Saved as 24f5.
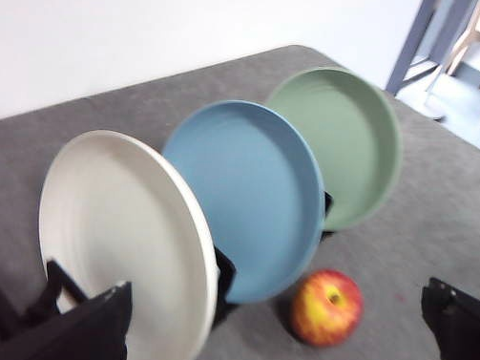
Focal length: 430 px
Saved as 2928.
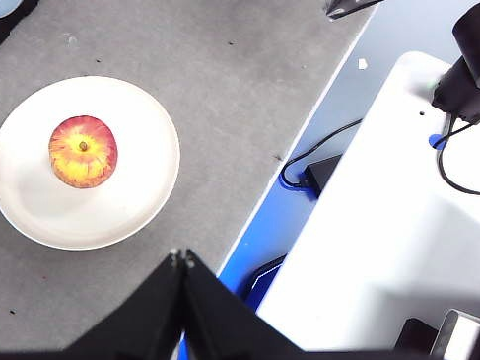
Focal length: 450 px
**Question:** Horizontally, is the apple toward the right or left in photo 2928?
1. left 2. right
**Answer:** 1

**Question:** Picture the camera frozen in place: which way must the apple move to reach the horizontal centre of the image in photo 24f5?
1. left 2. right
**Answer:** 1

